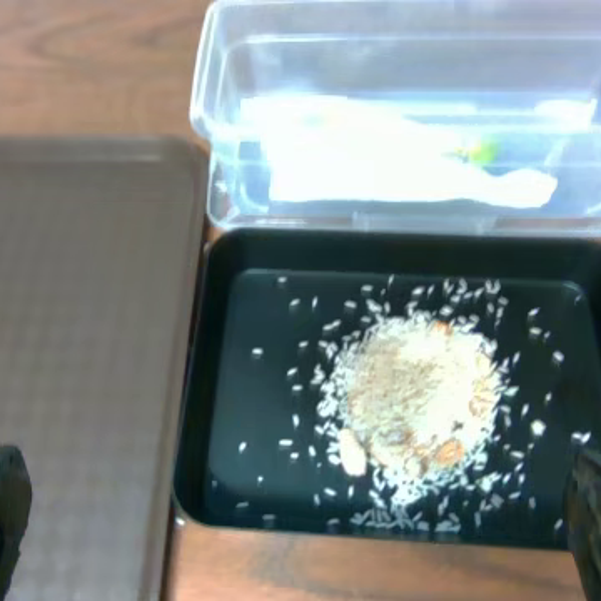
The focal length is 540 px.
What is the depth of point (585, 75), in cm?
42.2
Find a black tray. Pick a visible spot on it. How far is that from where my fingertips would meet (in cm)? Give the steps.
Where the fingertips would meet: at (287, 496), depth ≈ 9.5 cm
Black tray: at (563, 276), depth ≈ 37.3 cm
Forward = object depth − fingertip depth = 37.3 − 9.5 = 27.8 cm
Right of the fingertips ≈ 19.0 cm
Down from the fingertips ≈ -5.0 cm
Distance = √(forward² + right² + down²) = √(27.8² + 19.0² + (-5.0)²) = 34.0 cm
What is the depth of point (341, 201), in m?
0.394
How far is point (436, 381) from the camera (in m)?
0.338
